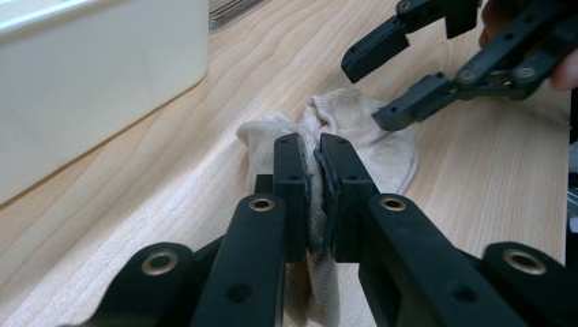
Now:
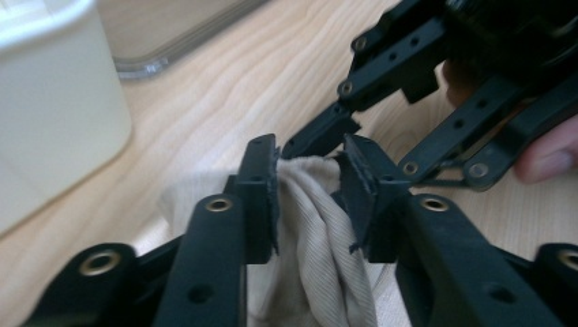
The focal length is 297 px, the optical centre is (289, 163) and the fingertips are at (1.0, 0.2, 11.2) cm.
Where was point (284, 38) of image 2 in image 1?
[318, 6]
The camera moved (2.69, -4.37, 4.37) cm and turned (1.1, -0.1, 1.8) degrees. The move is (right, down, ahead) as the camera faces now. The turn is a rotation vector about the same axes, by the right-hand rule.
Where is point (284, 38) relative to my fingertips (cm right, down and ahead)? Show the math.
In image 1: (318, 6)
Lens distortion: small
Without the rotation = (318, 6) rotated by (-1.1, 0.1, -1.8) degrees = (313, 12)
Parallax in x = 313 − 284 = 29 px
Pixels from centre = 313 − 289 = 24 px
Depth = (focal length × move right − pixels from centre × move ahead) ÷ parallax = (297 × 2.69 − 24 × 4.37) ÷ 29 = (798.93 − 104.88) ÷ 29 = 694.05 ÷ 29 = 23.9 cm
Right of the camera = (x − centre x) × depth ÷ focal length = (284 − 289) × 23.9 ÷ 297 = -0.4 cm
Down from the camera = (y − centre y) × depth ÷ focal length = (38 − 163) × 23.9 ÷ 297 = -10.1 cm
Offset = (right, down, depth) − fingertips = (-0.4, -10.1, 23.9) − (1.0, 0.2, 11.2) = (-1.4, -10.3, 12.7) cm
Between the fingers? no
